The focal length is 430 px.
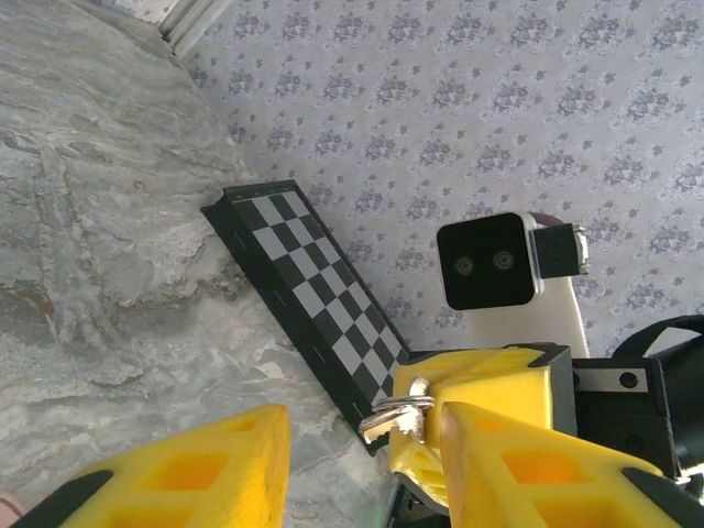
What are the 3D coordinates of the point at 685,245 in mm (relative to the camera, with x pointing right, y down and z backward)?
(414, -23, -526)

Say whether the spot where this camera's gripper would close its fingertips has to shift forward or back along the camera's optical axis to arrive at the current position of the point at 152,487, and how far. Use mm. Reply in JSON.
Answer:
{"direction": "back", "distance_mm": 33}

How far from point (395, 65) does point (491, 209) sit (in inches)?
9.54

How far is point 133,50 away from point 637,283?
732 mm

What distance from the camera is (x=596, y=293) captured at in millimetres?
568

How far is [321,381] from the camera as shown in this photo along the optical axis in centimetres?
50.4

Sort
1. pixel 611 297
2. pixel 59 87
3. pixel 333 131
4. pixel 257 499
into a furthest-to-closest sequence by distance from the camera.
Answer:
1. pixel 333 131
2. pixel 611 297
3. pixel 59 87
4. pixel 257 499

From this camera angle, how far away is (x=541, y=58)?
54.2cm

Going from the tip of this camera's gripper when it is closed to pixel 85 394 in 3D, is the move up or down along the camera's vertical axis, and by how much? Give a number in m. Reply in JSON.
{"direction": "down", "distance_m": 0.056}

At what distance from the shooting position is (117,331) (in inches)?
13.38

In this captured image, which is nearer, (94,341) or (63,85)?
(94,341)

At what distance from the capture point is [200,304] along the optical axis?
42.8cm

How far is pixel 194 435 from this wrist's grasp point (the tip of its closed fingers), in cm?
3.5

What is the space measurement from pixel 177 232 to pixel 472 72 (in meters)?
0.429

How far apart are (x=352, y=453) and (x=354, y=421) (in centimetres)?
3.5

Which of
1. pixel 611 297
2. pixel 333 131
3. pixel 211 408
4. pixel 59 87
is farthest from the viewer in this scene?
pixel 333 131

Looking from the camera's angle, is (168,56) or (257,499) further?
(168,56)

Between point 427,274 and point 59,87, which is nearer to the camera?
point 59,87

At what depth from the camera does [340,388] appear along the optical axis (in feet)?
1.635

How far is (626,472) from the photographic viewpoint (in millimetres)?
61

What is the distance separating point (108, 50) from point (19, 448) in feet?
1.562

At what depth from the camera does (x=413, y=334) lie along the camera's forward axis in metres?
0.661

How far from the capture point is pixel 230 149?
64.7 cm

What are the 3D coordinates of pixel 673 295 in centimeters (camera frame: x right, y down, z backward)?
(41.0, 3.9, -54.0)

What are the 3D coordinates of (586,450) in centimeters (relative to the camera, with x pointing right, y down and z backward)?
(3.8, 2.9, -6.8)

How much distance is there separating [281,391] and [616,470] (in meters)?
0.420

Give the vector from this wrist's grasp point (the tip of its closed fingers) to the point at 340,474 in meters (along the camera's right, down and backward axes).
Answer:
(-0.012, 0.189, -0.364)
